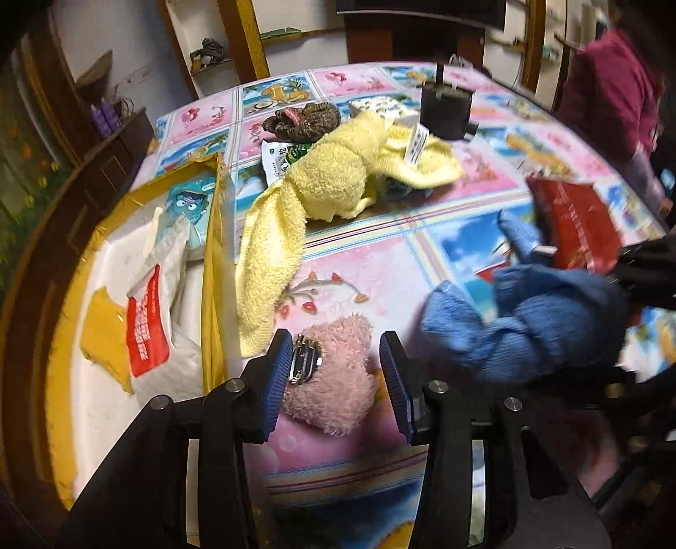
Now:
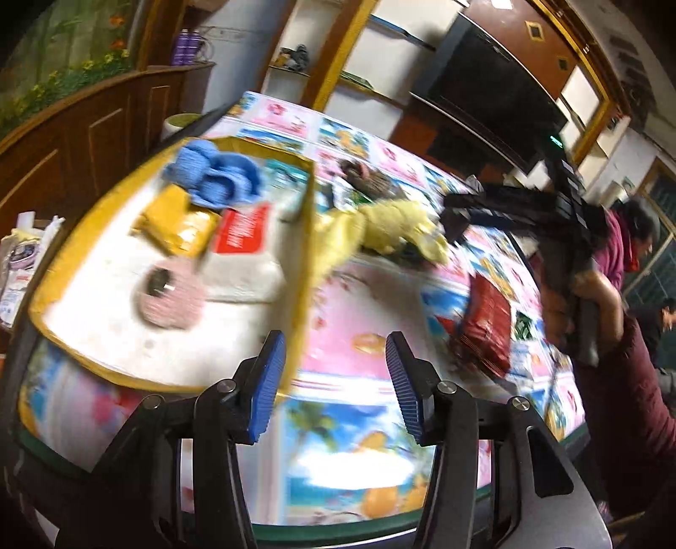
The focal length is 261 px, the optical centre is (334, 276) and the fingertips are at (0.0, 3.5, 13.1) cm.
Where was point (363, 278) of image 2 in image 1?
[335, 275]
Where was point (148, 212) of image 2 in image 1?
[81, 346]
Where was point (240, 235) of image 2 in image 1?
[142, 339]
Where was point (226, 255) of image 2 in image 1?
[142, 376]
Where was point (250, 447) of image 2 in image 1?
out of view
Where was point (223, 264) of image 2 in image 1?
[146, 388]
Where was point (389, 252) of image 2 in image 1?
[363, 208]
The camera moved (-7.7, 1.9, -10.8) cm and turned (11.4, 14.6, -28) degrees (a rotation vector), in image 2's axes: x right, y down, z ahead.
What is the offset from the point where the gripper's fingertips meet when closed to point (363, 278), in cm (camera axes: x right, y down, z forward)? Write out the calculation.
In image 1: (335, 275)
Lens distortion: small
With the camera's turn undone = (335, 275) rotated by (-11.4, -14.6, 28) degrees = (256, 311)
Disparity in x = 256 − 363 = -107 px
Pixels from centre = 256 − 334 = -78 px
Depth = (focal length × move right − pixels from centre × move ahead) ÷ disparity = (261 × (-7.7) − (-78) × (-10.8)) ÷ (-107) = (-2009.7 − 842.4) ÷ (-107) = -2852.1 ÷ (-107) = 26.7 cm
Right of the camera = (x − centre x) × depth ÷ focal length = (363 − 334) × 26.7 ÷ 261 = 3.0 cm
Down from the camera = (y − centre y) × depth ÷ focal length = (278 − 276) × 26.7 ÷ 261 = 0.2 cm
From the fingertips = (right, down, depth) − fingertips = (3.0, 0.2, 26.7) − (0.0, 3.5, 13.1) = (3.0, -3.3, 13.6) cm
Between the fingers? no
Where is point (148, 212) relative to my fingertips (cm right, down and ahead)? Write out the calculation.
In image 1: (81, 346)
Lens distortion: too large to triangulate
Estimated depth ≈ 17.5 cm
Right of the camera ≈ -15.8 cm
Down from the camera ≈ -5.4 cm
From the fingertips = (right, down, depth) − fingertips = (-15.8, -5.4, 17.5) − (0.0, 3.5, 13.1) = (-15.8, -8.9, 4.4) cm
Between the fingers? no
